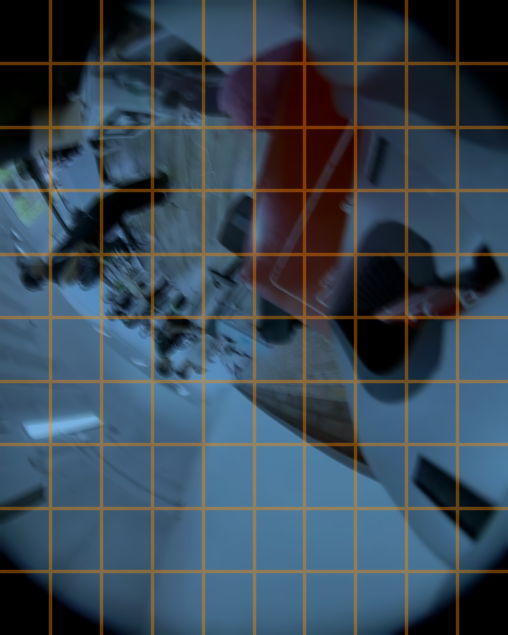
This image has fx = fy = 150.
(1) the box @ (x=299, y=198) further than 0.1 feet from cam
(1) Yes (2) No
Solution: (1)
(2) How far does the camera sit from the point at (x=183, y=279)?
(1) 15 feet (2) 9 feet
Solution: (2)
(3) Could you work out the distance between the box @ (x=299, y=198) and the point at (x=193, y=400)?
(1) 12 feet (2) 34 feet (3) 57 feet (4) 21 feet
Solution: (1)
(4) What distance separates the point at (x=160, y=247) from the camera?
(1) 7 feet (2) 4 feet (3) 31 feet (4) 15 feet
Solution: (1)
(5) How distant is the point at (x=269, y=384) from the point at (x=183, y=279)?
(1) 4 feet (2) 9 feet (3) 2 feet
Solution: (2)
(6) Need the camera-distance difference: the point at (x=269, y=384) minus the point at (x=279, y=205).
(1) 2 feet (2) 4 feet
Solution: (2)
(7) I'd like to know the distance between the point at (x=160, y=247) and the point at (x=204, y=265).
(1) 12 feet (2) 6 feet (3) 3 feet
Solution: (3)
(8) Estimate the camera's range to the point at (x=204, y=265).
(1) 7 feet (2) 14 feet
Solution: (1)
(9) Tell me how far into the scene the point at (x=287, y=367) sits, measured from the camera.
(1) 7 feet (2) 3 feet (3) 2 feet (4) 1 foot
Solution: (2)
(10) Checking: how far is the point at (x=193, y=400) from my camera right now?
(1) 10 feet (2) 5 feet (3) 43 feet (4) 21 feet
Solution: (1)
